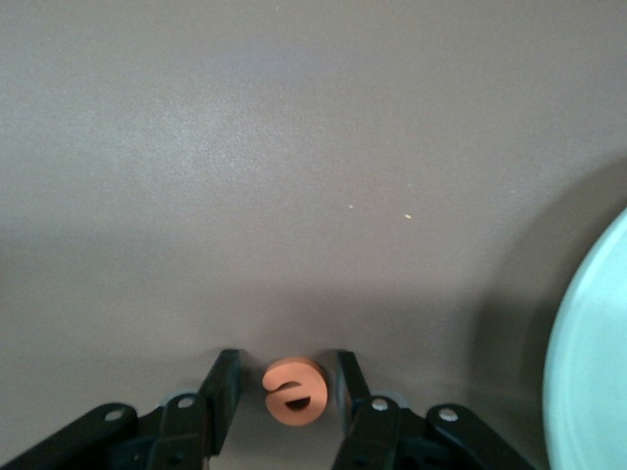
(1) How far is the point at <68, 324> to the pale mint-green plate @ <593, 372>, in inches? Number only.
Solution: 8.3
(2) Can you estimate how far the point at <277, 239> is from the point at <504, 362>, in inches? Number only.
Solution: 4.1
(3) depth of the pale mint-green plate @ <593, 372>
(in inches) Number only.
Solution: 5.6
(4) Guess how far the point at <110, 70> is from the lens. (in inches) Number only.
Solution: 6.2
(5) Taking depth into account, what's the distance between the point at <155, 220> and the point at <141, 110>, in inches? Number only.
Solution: 1.8
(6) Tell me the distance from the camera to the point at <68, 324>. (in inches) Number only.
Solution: 6.2
